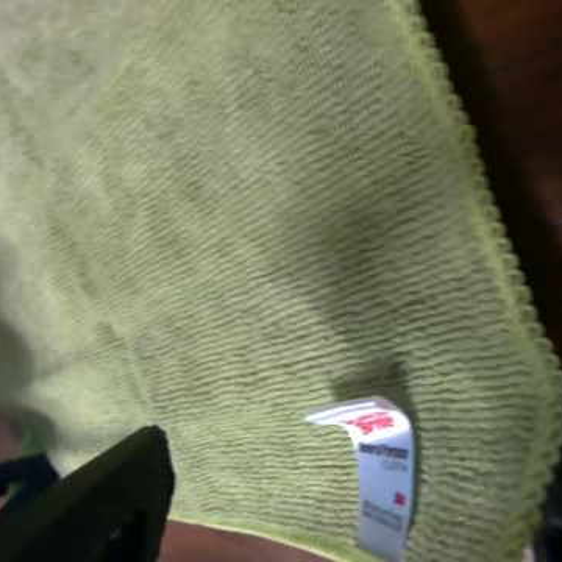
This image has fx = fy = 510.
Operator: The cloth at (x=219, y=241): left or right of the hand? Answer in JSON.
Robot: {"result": "left"}
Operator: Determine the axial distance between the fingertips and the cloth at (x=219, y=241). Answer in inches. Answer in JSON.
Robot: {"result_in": 2.0}
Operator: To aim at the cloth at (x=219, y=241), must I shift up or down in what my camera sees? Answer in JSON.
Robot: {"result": "up"}
